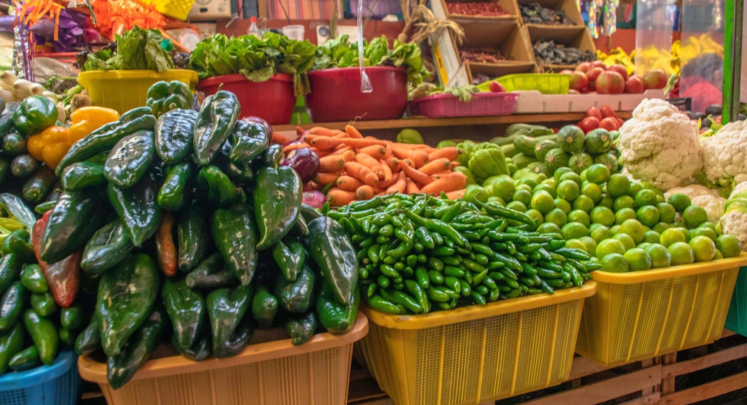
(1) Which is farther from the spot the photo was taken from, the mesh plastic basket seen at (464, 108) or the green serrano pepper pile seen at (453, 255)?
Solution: The mesh plastic basket.
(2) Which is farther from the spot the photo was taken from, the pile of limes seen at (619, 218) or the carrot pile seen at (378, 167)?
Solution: The carrot pile.
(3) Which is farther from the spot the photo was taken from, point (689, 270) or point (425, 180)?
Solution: Point (425, 180).
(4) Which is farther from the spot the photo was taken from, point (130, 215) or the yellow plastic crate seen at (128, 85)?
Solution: The yellow plastic crate seen at (128, 85).
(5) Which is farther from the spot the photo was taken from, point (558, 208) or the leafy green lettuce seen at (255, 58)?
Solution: The leafy green lettuce seen at (255, 58).
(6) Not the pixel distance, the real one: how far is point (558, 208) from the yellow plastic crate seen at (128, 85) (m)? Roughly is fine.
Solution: 1.0 metres.
